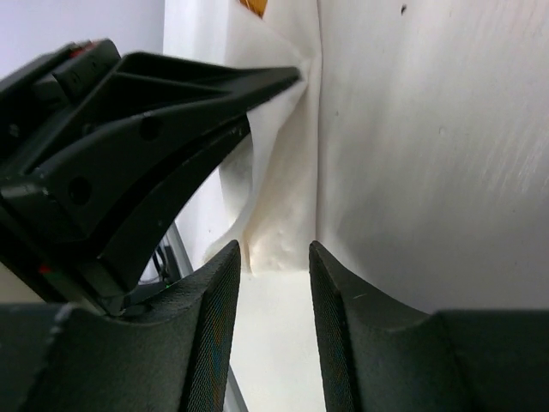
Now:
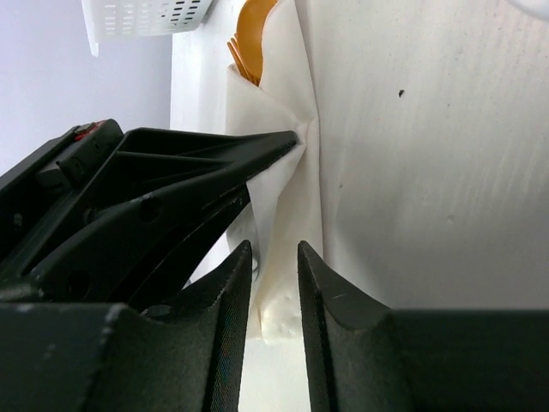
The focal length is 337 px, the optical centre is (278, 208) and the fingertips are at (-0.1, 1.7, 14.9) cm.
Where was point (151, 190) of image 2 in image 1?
[151, 109]
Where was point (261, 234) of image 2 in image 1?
[258, 165]
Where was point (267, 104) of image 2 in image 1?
[270, 38]
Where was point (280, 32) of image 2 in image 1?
out of view
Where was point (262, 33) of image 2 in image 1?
out of view
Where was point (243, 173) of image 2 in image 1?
[243, 104]
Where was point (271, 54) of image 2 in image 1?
out of view
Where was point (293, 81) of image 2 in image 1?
[299, 15]
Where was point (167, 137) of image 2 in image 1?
[166, 63]
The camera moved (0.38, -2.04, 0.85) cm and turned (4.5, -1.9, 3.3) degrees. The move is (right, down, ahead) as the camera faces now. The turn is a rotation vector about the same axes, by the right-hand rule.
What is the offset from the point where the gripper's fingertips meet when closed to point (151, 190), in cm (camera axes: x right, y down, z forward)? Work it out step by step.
Same point in image 1: (151, 109)
Lens distortion: small
Corrected for the turn = (151, 109) rotated by (-4.5, 1.9, -3.3) degrees = (161, 145)
Disparity in y = 145 - 190 = -45 px
Pixels from centre = 145 - 208 = -63 px
Depth = (focal length * move down - pixels from centre * move ahead) / disparity = (337 * (-2.04) - (-63) * 0.85) / (-45) = (-687.48 - (-53.55)) / (-45) = -633.93 / (-45) = 14.1 cm
Right of the camera = (x - centre x) * depth / focal length = (151 - 278) * 14.1 / 337 = -5.3 cm
Down from the camera = (y - centre y) * depth / focal length = (190 - 208) * 14.1 / 337 = -0.8 cm
From the fingertips = (right, down, depth) - fingertips = (-5.3, -0.8, 14.1) - (-0.1, 1.7, 14.9) = (-5.2, -2.5, -0.8) cm
If I closed now, would that point be between the fingertips? no
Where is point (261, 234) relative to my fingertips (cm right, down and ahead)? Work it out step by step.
Same point in image 1: (258, 165)
Lens distortion: small
Corrected for the turn = (258, 165) rotated by (-4.5, 1.9, -3.3) degrees = (268, 193)
Disparity in y = 193 - 234 = -41 px
Pixels from centre = 193 - 208 = -15 px
Depth = (focal length * move down - pixels from centre * move ahead) / disparity = (337 * (-2.04) - (-15) * 0.85) / (-41) = (-687.48 - (-12.75)) / (-41) = -674.73 / (-41) = 16.5 cm
Right of the camera = (x - centre x) * depth / focal length = (261 - 278) * 16.5 / 337 = -0.8 cm
Down from the camera = (y - centre y) * depth / focal length = (234 - 208) * 16.5 / 337 = 1.3 cm
From the fingertips = (right, down, depth) - fingertips = (-0.8, 1.3, 16.5) - (-0.1, 1.7, 14.9) = (-0.7, -0.4, 1.6) cm
If I closed now, would that point be between the fingertips? maybe
